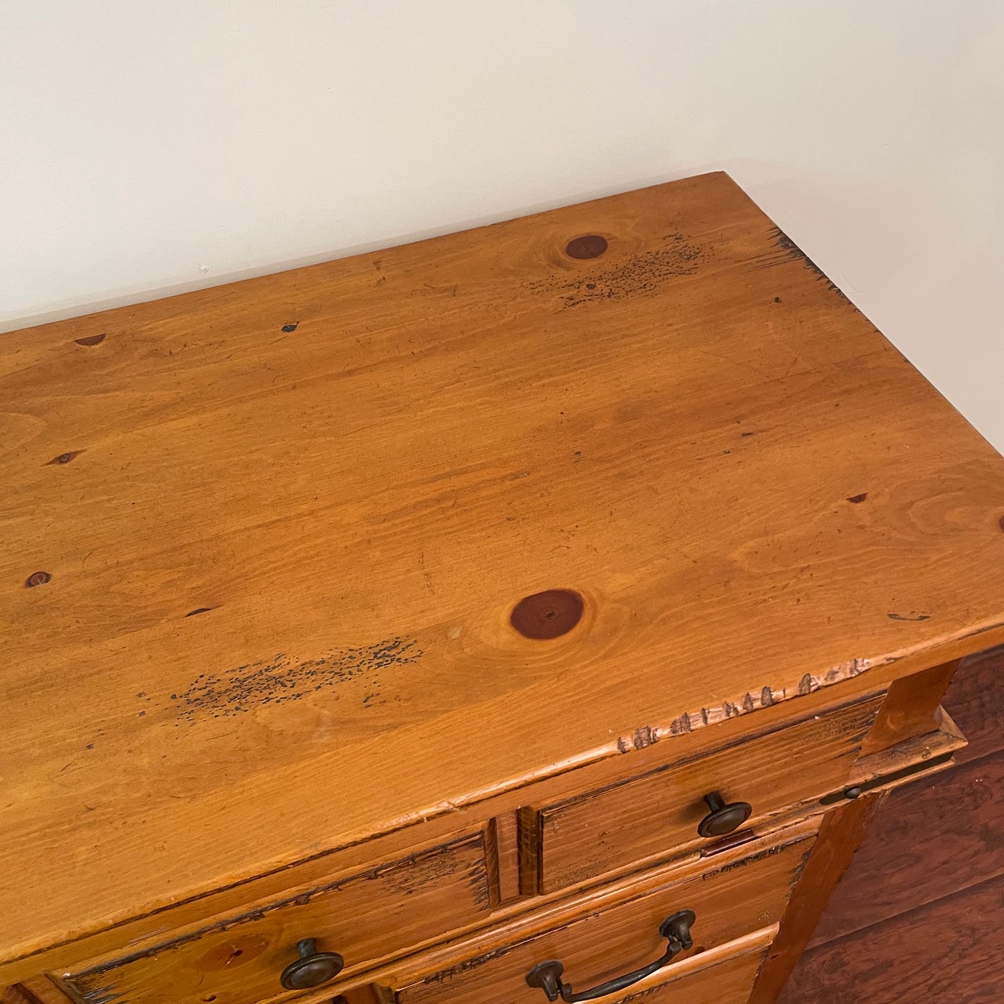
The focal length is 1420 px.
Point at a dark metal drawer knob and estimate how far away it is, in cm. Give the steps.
Pixel: (311, 967)
Opposite edges: (279, 981), (340, 955)
Apparent size = √((340 − 279)² + (981 − 955)²) = 66 px
Real size ≈ 3.5 cm
Depth = focal length × real size / apparent size = 1420 × 3.5 / 66 = 75.3 cm
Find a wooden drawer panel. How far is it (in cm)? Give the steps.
Pixel: (683, 792)
Opposite edges: (532, 855), (875, 714)
Apparent size = √((875 − 532)² + (855 − 714)²) = 371 px
Real size ≈ 20.8 cm
Depth = focal length × real size / apparent size = 1420 × 20.8 / 371 = 79.6 cm
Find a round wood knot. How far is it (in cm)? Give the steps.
Pixel: (547, 613)
Opposite edges: (511, 622), (583, 604)
Apparent size = √((583 − 511)² + (622 − 604)²) = 74 px
Real size ≈ 3.9 cm
Depth = focal length × real size / apparent size = 1420 × 3.9 / 74 = 74.8 cm
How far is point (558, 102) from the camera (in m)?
1.002
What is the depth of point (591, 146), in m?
1.038
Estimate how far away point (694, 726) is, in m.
0.707
